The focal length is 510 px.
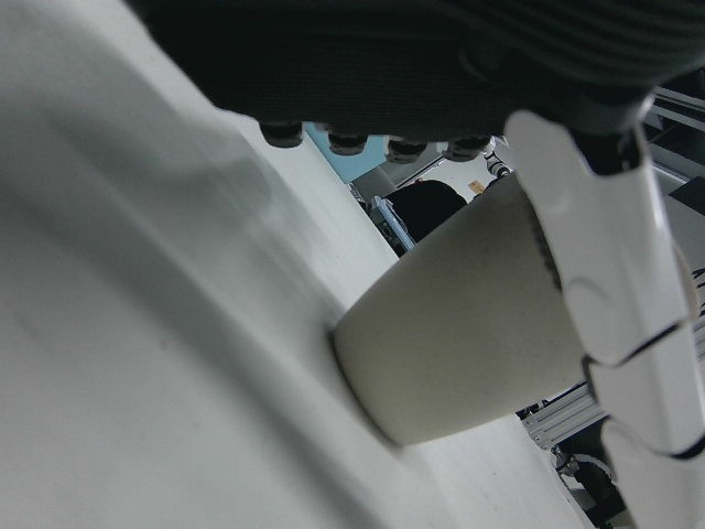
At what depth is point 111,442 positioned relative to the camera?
0.07m

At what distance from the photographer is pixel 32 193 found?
0.288 ft

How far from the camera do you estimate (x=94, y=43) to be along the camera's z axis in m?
0.16

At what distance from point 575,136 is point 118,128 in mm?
114

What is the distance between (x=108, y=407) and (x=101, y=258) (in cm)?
3.2

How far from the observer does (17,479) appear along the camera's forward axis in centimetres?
5.6

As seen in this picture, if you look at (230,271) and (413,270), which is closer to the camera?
(230,271)

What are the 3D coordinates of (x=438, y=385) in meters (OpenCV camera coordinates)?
(0.026, 0.038, 0.159)

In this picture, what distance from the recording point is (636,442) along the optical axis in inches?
3.65

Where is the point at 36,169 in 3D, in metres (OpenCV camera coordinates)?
(-0.058, -0.017, 0.093)

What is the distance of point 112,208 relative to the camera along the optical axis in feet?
0.36

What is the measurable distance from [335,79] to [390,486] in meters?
0.12

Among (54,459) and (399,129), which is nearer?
(54,459)

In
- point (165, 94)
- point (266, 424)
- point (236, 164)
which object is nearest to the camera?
point (266, 424)

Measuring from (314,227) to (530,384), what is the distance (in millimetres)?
167

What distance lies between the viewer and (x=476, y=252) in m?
0.15

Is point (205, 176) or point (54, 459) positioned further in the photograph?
point (205, 176)

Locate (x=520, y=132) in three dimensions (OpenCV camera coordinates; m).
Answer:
(0.026, -0.020, 0.079)

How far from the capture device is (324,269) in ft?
0.83

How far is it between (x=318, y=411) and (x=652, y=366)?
88mm

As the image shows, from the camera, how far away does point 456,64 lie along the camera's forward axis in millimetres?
81

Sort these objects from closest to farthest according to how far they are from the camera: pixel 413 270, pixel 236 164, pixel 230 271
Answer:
pixel 230 271, pixel 413 270, pixel 236 164

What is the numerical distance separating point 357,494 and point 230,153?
15.1cm
